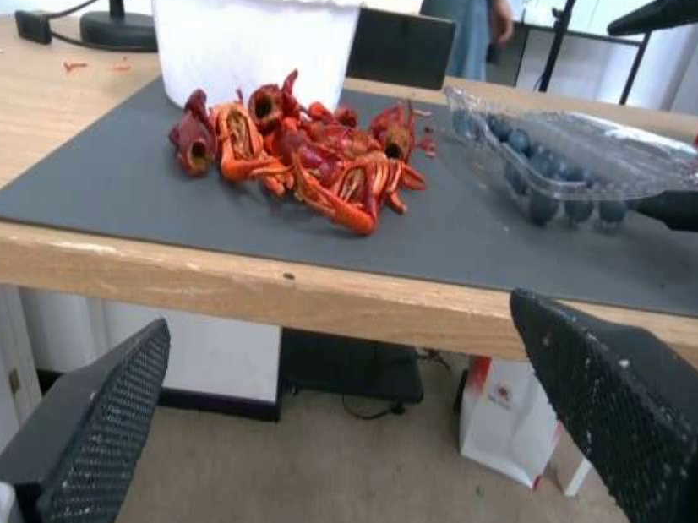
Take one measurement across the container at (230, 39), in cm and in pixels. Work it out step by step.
Real span ≈ 18.9 cm
Edges: (157, 38), (352, 42)
Span in the image = √((352 - 157)² + (42 - 38)²) = 195 px
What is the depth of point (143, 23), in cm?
63.3
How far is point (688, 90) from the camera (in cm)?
246.2
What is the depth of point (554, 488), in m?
1.135
